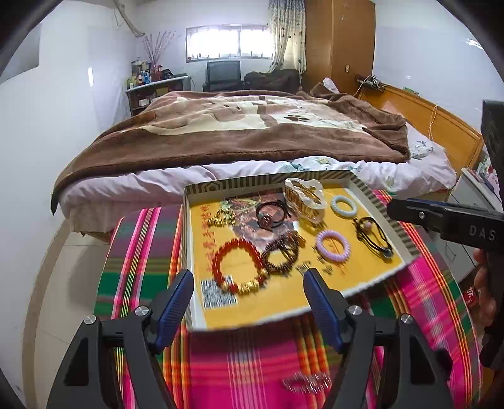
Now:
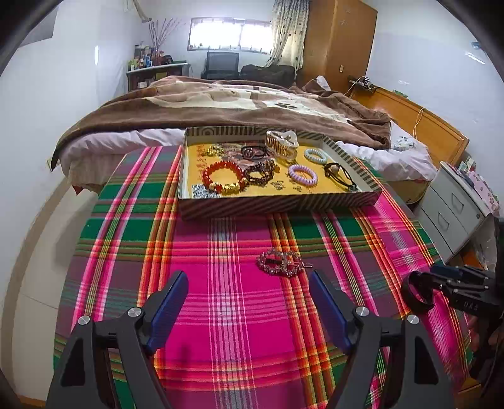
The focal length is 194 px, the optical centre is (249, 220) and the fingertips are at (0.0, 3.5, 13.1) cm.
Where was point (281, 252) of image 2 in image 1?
[310, 374]
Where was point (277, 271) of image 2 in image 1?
[303, 391]
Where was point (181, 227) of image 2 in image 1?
[196, 344]
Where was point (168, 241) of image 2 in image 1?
[184, 362]
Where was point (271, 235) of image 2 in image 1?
[298, 348]
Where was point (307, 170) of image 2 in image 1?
[338, 235]
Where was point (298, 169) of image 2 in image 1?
[326, 236]
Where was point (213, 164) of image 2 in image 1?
[223, 246]
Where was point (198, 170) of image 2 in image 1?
[206, 254]
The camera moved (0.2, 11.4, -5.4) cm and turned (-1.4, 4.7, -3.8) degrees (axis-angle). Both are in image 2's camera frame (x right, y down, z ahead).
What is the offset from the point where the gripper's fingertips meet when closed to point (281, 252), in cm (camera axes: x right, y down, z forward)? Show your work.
In image 1: (310, 374)
Lens distortion: too large to triangulate
Depth by eye ≈ 20.7 cm
Right of the camera = (x - centre x) * depth / focal length = (281 - 249) * 20.7 / 194 = 3.4 cm
Down from the camera = (y - centre y) * depth / focal length = (252 - 220) * 20.7 / 194 = 3.4 cm
Offset = (right, down, depth) - fingertips = (3.4, 3.4, 20.7) - (0.0, 3.5, 13.1) = (3.4, -0.1, 7.6) cm
Between the fingers? no
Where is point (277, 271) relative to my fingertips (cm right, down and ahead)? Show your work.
In image 1: (303, 391)
Lens distortion: too large to triangulate
Depth by eye ≈ 19.1 cm
Right of the camera ≈ 2.8 cm
Down from the camera ≈ 5.3 cm
Offset = (right, down, depth) - fingertips = (2.8, 5.3, 19.1) - (0.0, 3.5, 13.1) = (2.8, 1.8, 6.0) cm
Between the fingers? no
